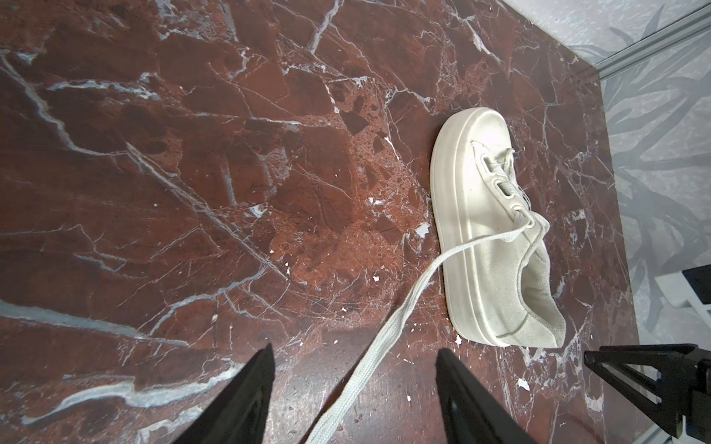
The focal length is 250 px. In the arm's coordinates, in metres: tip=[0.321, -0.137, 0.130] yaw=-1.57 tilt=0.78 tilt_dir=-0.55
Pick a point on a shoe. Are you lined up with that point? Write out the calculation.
Shoe: at (502, 309)
Going straight down, the gripper lands at: (281, 314)
Offset right in the image ≈ 0.189 m
Offset up in the image ≈ -0.002 m
Image right, in the arm's axes = (cos(yaw), sin(yaw)) = (cos(-1.57), sin(-1.57)) = (0.001, -1.000)
Image up, in the arm's axes = (-sin(yaw), cos(yaw)) = (1.000, 0.001)
Move = offset right × image right + offset up × image up = 0.189 × (0.001, -1.000) + (-0.002) × (1.000, 0.001) = (-0.002, -0.189) m
Target = tip + move = (0.321, -0.137) + (-0.002, -0.189) = (0.319, -0.326) m
Length of the move = √((-0.002)² + (-0.189)²) = 0.189 m
Lined up (within 0.02 m)? 0.189 ≥ 0.02, so no
